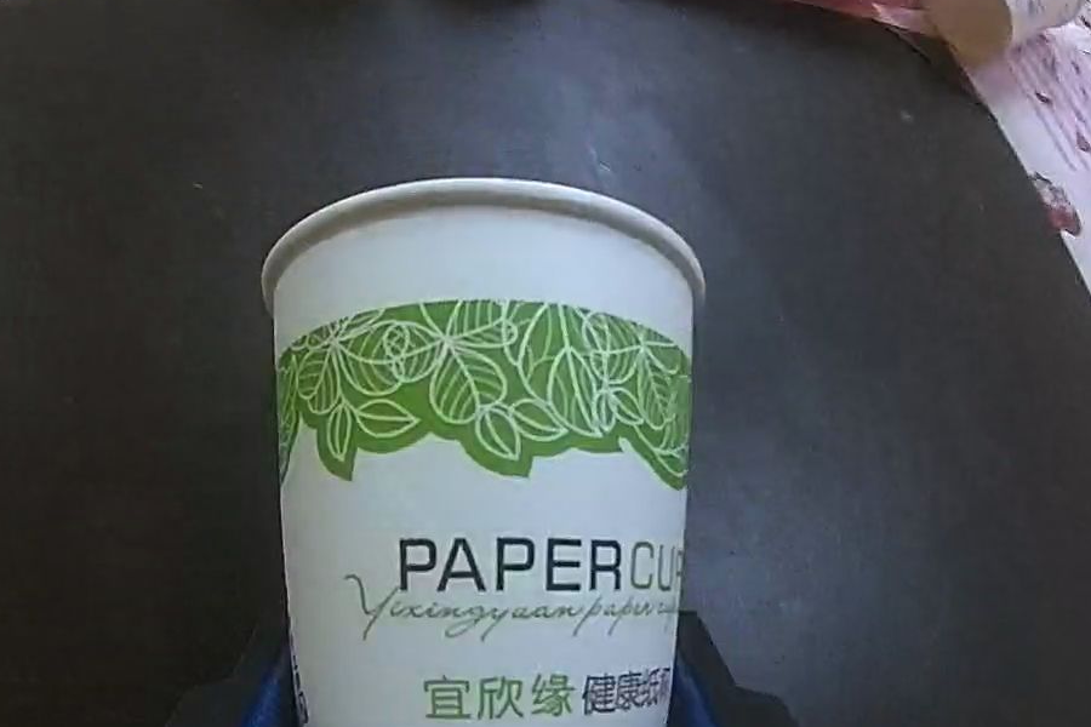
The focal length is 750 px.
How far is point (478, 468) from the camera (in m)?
0.09
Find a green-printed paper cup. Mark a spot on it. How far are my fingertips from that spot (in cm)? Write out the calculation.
Where the fingertips would meet: pixel (477, 628), depth ≈ 13.1 cm
Green-printed paper cup: pixel (484, 349), depth ≈ 8.8 cm
Ahead = object depth - fingertip depth = 8.8 - 13.1 = -4.3 cm
Right of the fingertips ≈ 0.1 cm
Down from the fingertips ≈ -4.5 cm
Distance = sqrt(ahead^2 + right^2 + down^2) = sqrt((-4.3)^2 + 0.1^2 + (-4.5)^2) = 6.2 cm
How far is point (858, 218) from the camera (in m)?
0.20
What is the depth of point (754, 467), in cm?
16.5
